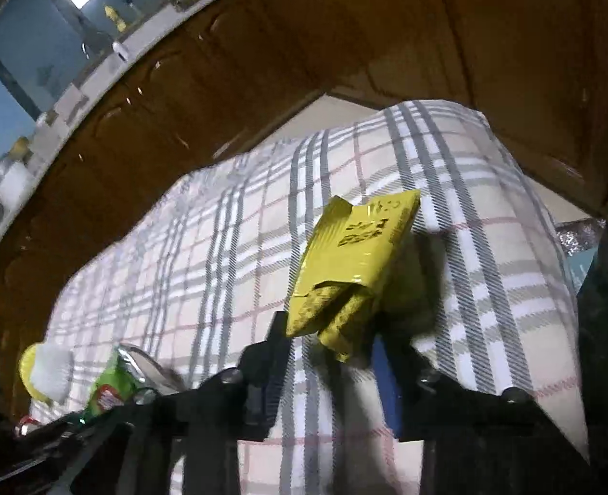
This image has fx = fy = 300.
(1) Who's closer to the camera, pixel <268, 74> or pixel <400, 163>?
Solution: pixel <400, 163>
(2) Give the depth of pixel <554, 360> relative to the camera. Give it in centimeters. No need to be exact. Don't use digits.
Solution: six centimetres
(3) What distance separates the yellow wrapper from the camera? Give it in centimeters. No need to be exact. Don't use digits.
Solution: nine centimetres
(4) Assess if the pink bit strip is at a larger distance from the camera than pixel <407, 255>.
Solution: not in the image
